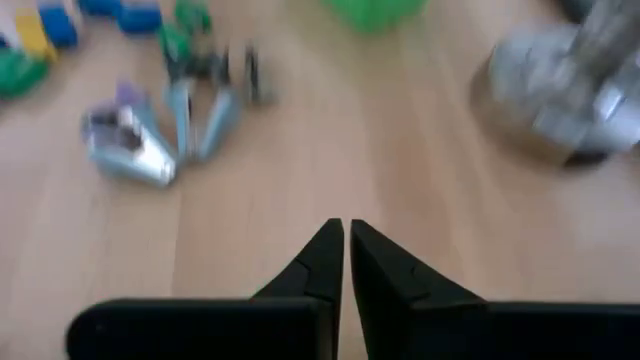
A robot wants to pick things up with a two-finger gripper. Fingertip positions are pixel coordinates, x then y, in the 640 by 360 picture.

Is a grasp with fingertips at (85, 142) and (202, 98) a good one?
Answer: Yes

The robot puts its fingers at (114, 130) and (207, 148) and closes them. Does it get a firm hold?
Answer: No

